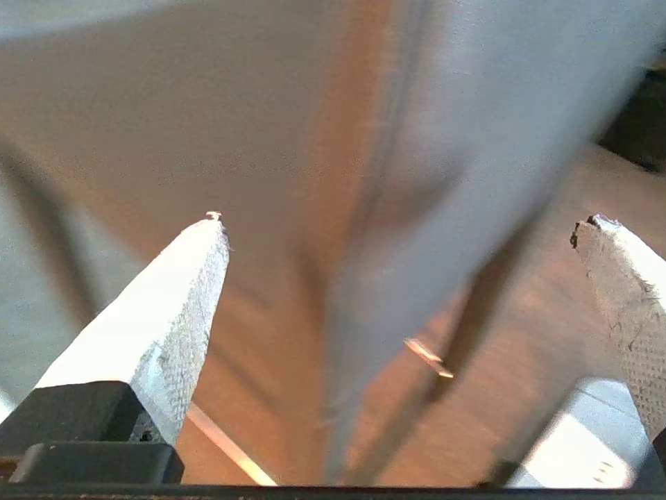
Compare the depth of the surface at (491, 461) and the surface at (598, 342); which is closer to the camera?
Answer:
the surface at (491, 461)
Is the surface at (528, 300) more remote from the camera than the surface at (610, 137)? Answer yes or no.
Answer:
no
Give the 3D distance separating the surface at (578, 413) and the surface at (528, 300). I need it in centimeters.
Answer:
50.9 centimetres
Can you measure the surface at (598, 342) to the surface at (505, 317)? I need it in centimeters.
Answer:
21.4 centimetres
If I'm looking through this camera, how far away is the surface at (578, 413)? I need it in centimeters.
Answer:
55.2 centimetres
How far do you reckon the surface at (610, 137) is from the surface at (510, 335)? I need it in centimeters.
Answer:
88.9 centimetres
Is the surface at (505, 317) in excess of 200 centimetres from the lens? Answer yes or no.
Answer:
no
